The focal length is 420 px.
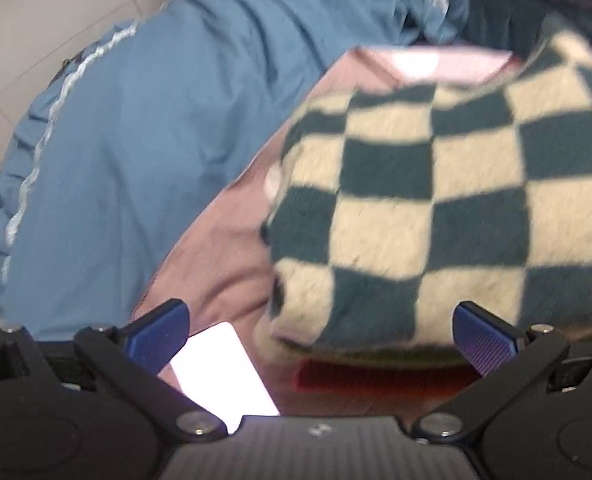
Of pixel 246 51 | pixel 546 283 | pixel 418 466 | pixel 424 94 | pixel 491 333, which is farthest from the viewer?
pixel 246 51

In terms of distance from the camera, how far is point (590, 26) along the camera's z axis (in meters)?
0.701

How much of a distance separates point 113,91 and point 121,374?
49.9cm

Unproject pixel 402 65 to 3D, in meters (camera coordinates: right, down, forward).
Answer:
(0.152, -0.249, 0.544)

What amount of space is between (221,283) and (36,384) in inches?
15.14

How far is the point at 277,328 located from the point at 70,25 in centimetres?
128.6

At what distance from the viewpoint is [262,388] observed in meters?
0.421

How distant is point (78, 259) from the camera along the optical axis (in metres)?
0.453

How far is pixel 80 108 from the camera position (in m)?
0.479

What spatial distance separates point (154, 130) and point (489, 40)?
3.433 ft

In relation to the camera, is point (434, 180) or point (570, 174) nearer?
point (570, 174)

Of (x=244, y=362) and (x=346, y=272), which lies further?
(x=244, y=362)

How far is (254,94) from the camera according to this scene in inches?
19.64

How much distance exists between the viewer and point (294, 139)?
0.921ft

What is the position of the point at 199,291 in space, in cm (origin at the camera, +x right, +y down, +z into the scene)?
(-10.5, 5.7, 44.4)

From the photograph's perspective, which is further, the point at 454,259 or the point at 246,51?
the point at 246,51

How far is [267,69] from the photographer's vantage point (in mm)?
522

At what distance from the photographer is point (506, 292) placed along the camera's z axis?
0.614 feet

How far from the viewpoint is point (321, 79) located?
1.751 ft

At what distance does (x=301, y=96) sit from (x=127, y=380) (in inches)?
19.61

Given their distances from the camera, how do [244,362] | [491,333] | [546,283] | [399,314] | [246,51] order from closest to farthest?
1. [491,333]
2. [546,283]
3. [399,314]
4. [244,362]
5. [246,51]

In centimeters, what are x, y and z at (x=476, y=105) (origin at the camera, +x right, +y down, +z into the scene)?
(11.9, -8.7, 24.4)

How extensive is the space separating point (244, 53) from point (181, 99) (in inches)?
4.23
